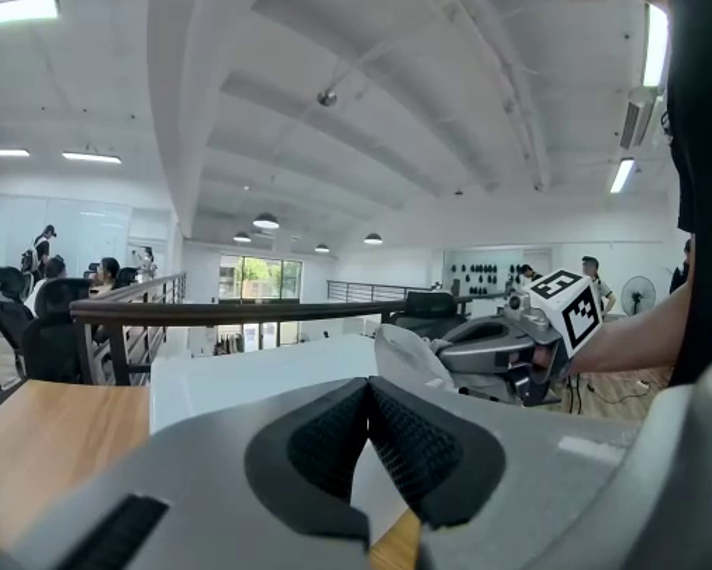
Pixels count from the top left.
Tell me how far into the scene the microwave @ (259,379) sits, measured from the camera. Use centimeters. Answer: 32.5 cm
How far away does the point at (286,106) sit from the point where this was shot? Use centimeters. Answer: 244.8 cm
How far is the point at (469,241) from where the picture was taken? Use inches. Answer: 186.9 in
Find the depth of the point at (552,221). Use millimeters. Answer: 3520 mm
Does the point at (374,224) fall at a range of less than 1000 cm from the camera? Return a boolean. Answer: true
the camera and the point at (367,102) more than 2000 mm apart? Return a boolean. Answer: true
